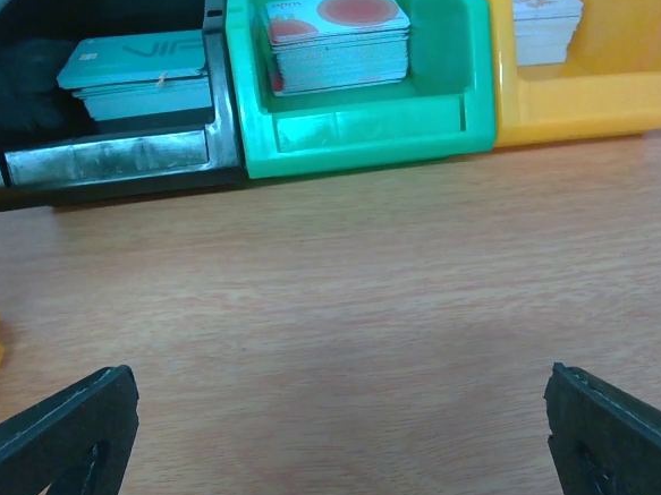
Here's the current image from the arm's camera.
What's the camera's distance to the yellow bin at pixel (612, 97)? Report lengths in meters.

Approximately 0.215 m.

Judge whether the green bin at pixel (363, 137) lies more than 0.11 m away from the camera. Return a boolean.

True

From the camera, how far is the spot at (67, 168)? Report lengths in meters.

Approximately 0.205 m.

Judge whether the spot at (214, 191) lies more than 0.57 m away from the camera. Return a boolean.

False

Is the black bin at pixel (113, 162) in excess of 0.4 m from the lens? Return a boolean.

False

